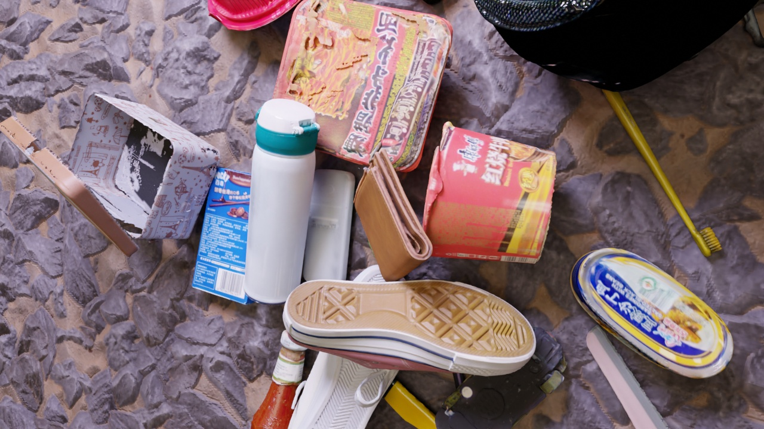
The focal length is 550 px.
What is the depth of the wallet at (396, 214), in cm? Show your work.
Edge pixels: (364, 169), (414, 269)
Real size across the view ≈ 10.8 cm
Size in the image = sqrt((414 - 364)^2 + (269 - 169)^2) = 112 px
Distance from the camera = focal length * real size / size in the image = 550 * 10.8 / 112 = 53.0 cm
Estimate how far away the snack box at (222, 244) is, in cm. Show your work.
Edge pixels: (221, 167), (222, 297)
Real size across the view ≈ 16.2 cm
Size in the image = sqrt((222 - 221)^2 + (297 - 167)^2) = 130 px
Distance from the camera = focal length * real size / size in the image = 550 * 16.2 / 130 = 68.5 cm
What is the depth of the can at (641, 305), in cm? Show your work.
Edge pixels: (578, 260), (725, 367)
Real size across the view ≈ 17.0 cm
Size in the image = sqrt((725 - 578)^2 + (367 - 260)^2) = 182 px
Distance from the camera = focal length * real size / size in the image = 550 * 17.0 / 182 = 51.4 cm
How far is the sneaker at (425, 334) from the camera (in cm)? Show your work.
Edge pixels: (283, 318), (535, 334)
Real size across the view ≈ 24.9 cm
Size in the image = sqrt((535 - 283)^2 + (334 - 318)^2) = 253 px
Distance from the camera = focal length * real size / size in the image = 550 * 24.9 / 253 = 54.1 cm
